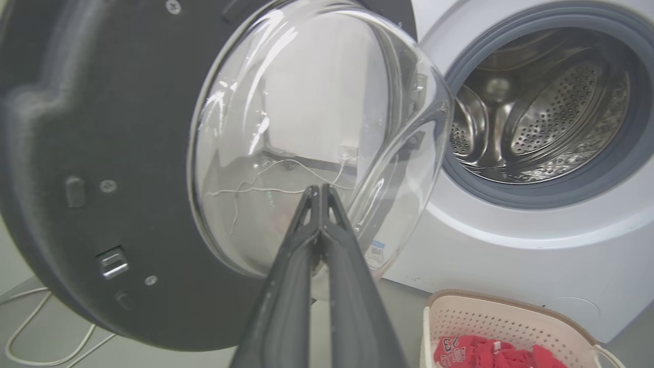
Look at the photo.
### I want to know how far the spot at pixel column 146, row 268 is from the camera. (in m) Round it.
0.15 m or so.

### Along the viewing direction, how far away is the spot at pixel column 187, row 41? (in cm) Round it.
The spot at pixel column 187, row 41 sits about 14 cm away.

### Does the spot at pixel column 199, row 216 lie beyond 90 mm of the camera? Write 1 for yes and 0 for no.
1

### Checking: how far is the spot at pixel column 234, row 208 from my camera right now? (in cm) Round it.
The depth is 19 cm.

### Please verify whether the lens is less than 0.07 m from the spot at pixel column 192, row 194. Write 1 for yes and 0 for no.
0

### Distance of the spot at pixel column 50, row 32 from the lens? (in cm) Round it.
Its depth is about 10 cm.

